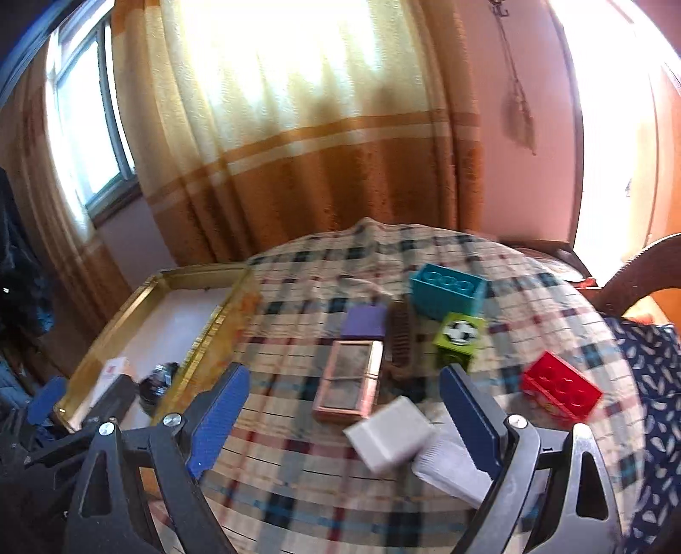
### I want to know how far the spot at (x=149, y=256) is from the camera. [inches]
35.2 inches

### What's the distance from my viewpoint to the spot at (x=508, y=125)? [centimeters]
54.3 centimeters

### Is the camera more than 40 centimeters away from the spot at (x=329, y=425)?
no

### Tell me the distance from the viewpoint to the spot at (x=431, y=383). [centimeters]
18.9 centimeters

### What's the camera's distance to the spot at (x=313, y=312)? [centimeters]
29.4 centimeters

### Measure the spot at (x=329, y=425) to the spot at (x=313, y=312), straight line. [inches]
5.5 inches

